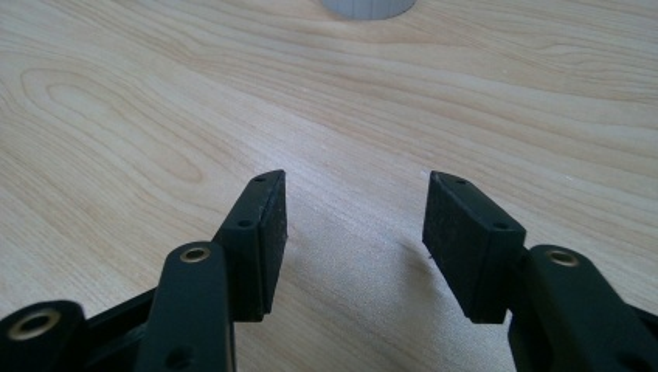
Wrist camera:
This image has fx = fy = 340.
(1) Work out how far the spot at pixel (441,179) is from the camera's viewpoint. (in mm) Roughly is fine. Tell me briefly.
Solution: I'd estimate 92 mm.
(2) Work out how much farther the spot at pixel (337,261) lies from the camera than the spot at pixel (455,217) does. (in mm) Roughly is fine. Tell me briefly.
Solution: That's about 30 mm.
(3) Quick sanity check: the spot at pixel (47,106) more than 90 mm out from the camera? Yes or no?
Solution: yes
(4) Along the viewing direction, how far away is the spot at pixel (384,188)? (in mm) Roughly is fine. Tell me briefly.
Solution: 127 mm, roughly.
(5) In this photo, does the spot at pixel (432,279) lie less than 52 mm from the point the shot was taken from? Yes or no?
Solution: no
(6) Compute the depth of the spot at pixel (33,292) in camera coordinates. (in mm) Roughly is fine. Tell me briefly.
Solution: Depth: 107 mm.
